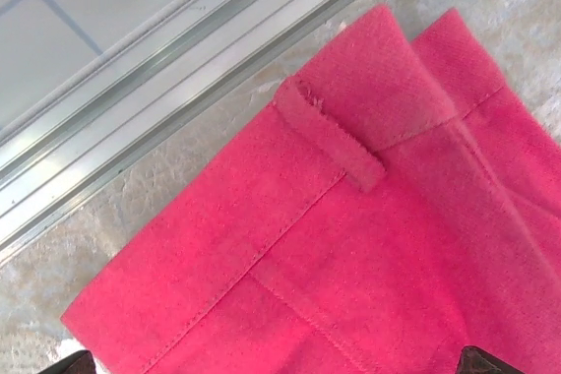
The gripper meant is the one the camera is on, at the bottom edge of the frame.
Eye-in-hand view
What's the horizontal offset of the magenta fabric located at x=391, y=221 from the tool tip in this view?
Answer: Relative to the jaws, the side-to-side position of the magenta fabric is 49 mm to the right.
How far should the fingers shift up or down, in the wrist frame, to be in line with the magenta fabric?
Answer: In the wrist camera image, the vertical offset of the magenta fabric from the gripper's pointing line is 4 mm up.
